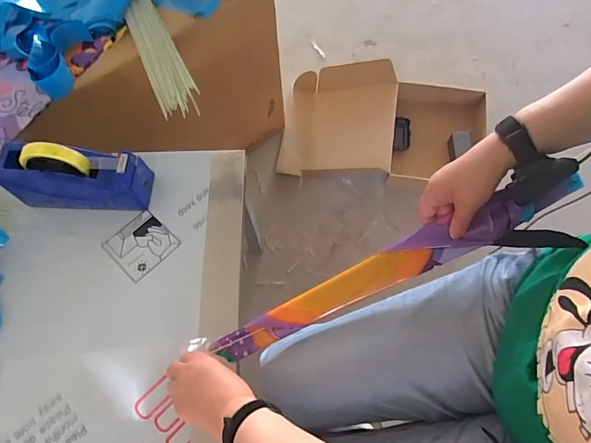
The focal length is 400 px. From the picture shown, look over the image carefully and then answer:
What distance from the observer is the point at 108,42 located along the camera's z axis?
74.3cm

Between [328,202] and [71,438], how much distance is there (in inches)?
30.85

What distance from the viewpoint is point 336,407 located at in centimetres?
50.9

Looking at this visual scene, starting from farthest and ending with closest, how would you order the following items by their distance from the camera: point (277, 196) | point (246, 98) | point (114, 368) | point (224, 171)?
point (277, 196), point (246, 98), point (224, 171), point (114, 368)

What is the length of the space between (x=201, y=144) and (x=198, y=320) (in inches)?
23.34

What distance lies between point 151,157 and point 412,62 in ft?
3.193

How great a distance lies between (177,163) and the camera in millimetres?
691

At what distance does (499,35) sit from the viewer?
1.291 m

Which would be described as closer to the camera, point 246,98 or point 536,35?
point 246,98

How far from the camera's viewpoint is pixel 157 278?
2.027 ft

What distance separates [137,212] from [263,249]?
1.530 ft

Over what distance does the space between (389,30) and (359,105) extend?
367mm

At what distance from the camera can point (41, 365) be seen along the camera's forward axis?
1.856 ft

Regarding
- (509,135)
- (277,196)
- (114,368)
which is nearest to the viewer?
(509,135)

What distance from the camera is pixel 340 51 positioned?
4.441 ft

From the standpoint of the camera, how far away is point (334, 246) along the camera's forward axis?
3.676 ft

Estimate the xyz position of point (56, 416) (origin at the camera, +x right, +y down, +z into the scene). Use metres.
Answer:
(-0.325, 0.266, 0.548)

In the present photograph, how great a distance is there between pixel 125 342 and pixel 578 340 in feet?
1.745

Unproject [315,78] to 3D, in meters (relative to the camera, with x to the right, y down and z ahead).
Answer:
(0.062, -0.438, 1.234)

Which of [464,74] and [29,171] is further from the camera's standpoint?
[464,74]

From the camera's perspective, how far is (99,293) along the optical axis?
60.3 centimetres

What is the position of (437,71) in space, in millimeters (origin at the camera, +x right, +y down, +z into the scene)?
(460, -485, 1307)

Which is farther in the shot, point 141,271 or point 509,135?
point 141,271
